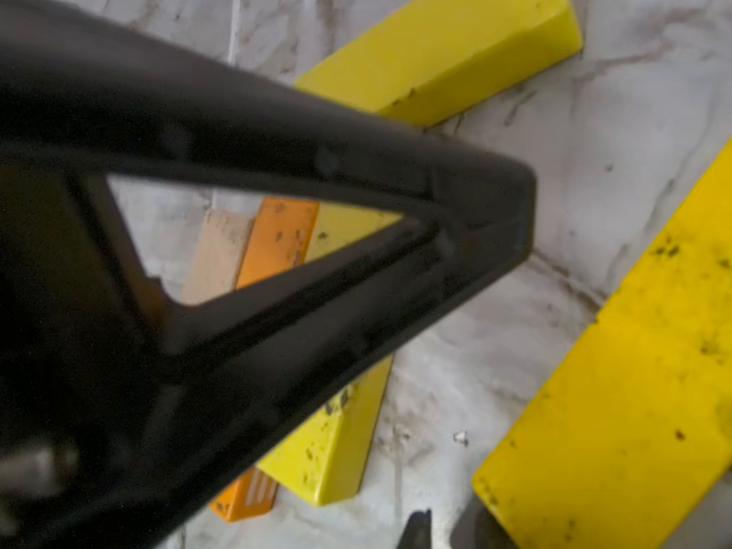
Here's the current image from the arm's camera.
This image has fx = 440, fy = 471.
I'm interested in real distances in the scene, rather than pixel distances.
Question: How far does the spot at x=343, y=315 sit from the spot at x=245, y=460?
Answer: 0.022 metres.

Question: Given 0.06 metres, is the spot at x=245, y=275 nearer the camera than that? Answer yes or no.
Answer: No.

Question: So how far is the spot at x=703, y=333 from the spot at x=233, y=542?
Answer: 0.144 metres.

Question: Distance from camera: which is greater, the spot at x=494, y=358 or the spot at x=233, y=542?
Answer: The spot at x=233, y=542.

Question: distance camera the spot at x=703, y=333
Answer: 0.062 metres.

